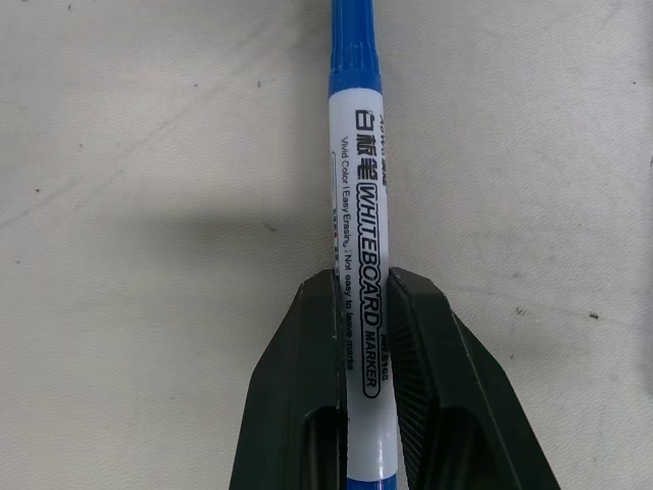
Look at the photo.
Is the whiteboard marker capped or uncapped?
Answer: Capped
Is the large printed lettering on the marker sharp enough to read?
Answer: Yes, it is readable
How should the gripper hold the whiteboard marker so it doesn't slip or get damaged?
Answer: Firmly but gently around the barrel
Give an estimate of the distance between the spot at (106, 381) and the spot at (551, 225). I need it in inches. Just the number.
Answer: 5.1
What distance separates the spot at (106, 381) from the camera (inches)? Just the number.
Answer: 4.3
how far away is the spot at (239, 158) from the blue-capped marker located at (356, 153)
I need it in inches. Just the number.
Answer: 1.4
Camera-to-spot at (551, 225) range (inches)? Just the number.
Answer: 4.3
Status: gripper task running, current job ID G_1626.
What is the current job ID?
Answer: G_1626
